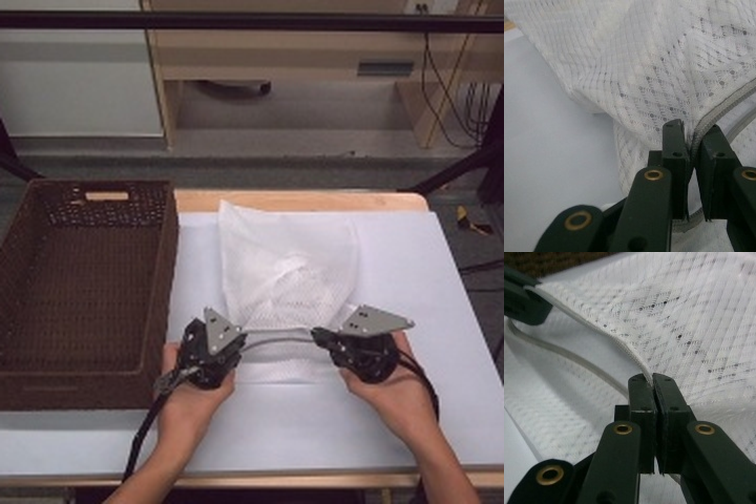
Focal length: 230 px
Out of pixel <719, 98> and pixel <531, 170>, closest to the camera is pixel <719, 98>.
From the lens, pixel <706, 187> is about 0.076 m away.
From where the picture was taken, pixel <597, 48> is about 0.177 m away.
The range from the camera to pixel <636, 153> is 0.133 m.
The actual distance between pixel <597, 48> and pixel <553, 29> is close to 0.043 m.
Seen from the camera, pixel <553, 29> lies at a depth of 0.192 m.
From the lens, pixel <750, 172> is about 0.064 m away.
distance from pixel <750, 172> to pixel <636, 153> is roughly 0.076 m
